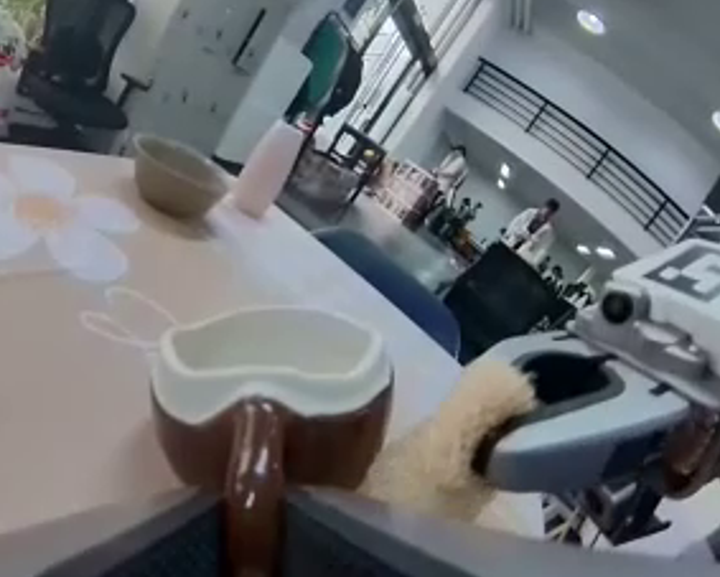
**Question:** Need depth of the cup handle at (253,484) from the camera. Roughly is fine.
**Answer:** That's 10 cm.

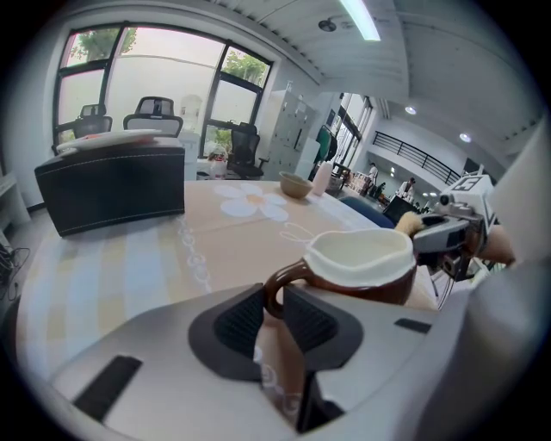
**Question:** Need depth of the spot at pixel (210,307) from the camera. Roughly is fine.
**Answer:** That's 6 cm.

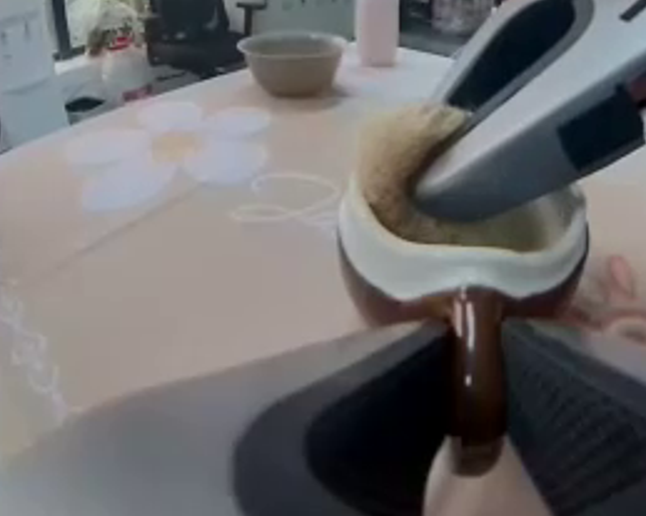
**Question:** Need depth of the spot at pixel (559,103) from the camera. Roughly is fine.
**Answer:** That's 8 cm.

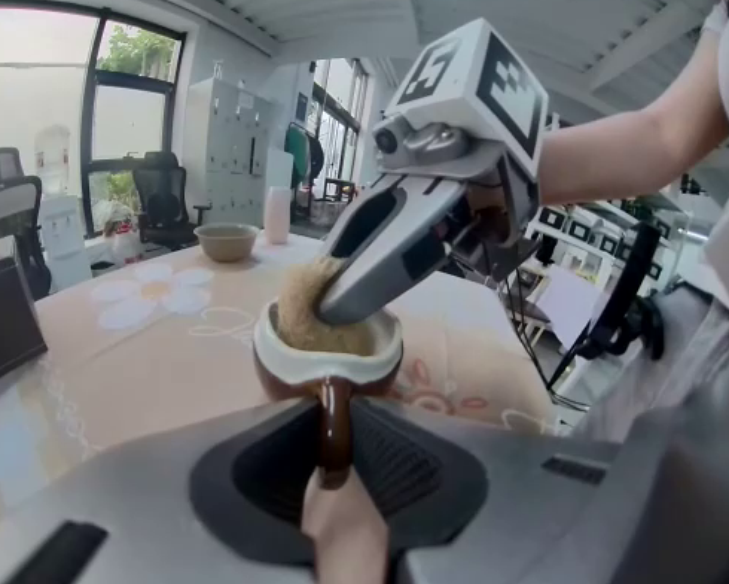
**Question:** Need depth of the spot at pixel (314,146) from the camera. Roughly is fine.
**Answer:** That's 302 cm.

